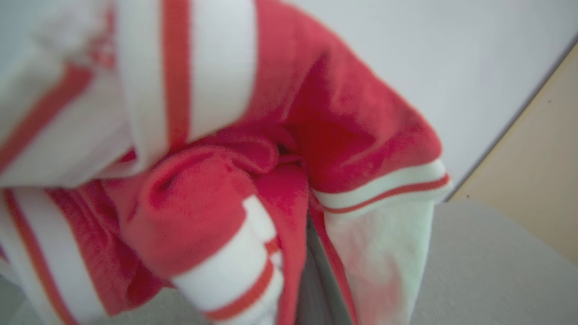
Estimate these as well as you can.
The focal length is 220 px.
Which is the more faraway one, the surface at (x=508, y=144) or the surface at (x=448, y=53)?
The surface at (x=508, y=144).

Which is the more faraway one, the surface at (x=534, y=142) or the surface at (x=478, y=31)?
The surface at (x=534, y=142).

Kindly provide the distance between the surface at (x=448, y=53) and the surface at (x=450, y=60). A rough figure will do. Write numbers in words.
Two centimetres.

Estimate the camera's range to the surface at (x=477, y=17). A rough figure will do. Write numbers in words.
Thirty-nine centimetres.

